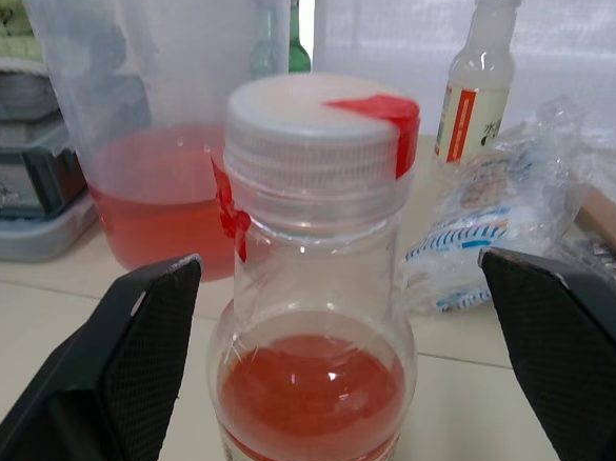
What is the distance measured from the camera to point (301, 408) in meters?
0.10

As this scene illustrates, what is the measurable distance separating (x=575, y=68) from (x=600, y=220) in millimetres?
361

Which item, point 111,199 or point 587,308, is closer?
point 587,308

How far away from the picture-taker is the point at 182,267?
90 mm

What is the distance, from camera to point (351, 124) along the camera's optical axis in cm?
6.4

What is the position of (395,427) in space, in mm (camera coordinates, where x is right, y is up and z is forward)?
(24, -53, 110)

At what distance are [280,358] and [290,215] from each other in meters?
0.05

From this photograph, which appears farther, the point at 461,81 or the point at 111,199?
the point at 461,81

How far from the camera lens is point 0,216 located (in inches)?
13.40

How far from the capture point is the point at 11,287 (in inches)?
12.41

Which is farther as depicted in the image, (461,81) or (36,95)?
(461,81)

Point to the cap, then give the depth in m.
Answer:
[316, 133], 0.063 m

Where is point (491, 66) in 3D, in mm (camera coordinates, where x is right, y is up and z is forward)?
(177, 158, 400)

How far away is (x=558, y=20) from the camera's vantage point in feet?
1.79

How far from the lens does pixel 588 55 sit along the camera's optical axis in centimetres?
55.4

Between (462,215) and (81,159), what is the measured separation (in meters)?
0.27

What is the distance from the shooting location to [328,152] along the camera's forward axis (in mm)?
63

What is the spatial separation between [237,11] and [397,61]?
0.45 metres
